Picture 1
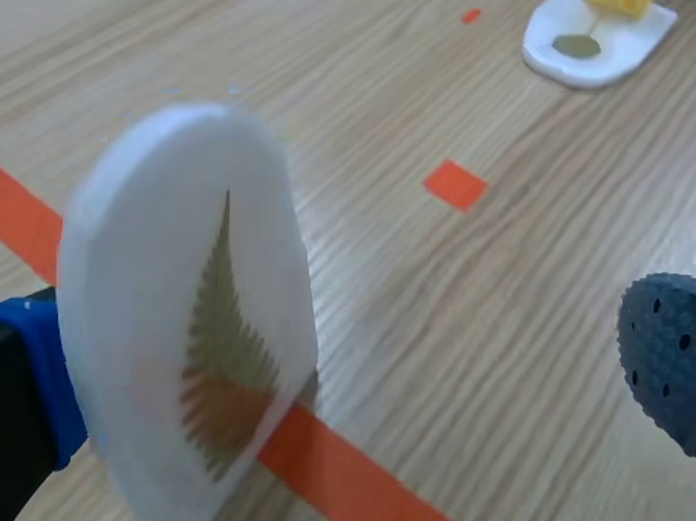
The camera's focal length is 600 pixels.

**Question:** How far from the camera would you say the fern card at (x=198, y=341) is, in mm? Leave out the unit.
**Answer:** 116

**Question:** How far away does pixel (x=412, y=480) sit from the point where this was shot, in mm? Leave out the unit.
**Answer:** 159

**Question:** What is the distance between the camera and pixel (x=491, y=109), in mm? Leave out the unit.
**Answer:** 259

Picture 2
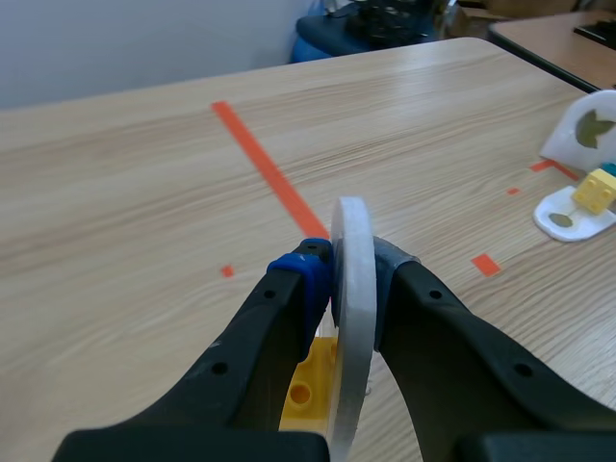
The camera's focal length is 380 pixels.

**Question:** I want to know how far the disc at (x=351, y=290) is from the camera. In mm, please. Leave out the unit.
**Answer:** 115

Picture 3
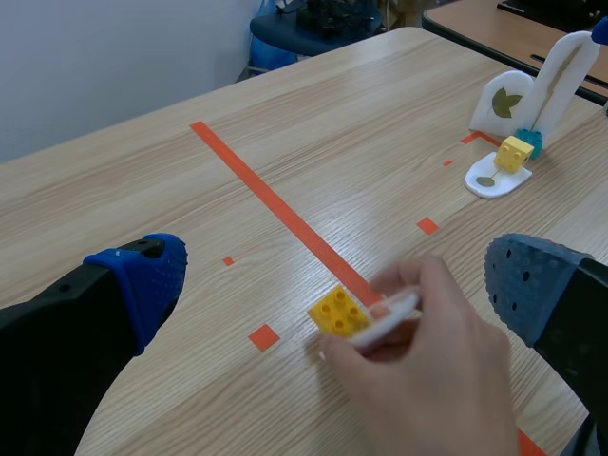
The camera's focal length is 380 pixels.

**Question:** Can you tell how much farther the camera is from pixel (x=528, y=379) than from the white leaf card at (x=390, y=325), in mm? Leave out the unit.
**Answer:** 60

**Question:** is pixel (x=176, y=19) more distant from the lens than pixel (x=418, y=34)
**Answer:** yes

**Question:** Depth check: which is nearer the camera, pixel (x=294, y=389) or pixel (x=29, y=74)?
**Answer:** pixel (x=294, y=389)

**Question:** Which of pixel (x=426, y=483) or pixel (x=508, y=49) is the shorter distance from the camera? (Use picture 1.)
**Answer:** pixel (x=426, y=483)

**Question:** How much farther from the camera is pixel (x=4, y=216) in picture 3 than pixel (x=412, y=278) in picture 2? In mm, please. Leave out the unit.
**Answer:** 283

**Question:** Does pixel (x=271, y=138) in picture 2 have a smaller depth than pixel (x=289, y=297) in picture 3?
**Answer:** no

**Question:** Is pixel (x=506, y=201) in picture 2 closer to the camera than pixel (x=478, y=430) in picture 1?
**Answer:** no

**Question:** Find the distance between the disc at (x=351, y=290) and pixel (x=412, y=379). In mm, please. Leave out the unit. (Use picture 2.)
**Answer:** 34

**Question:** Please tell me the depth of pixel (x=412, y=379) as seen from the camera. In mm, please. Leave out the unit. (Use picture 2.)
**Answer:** 117

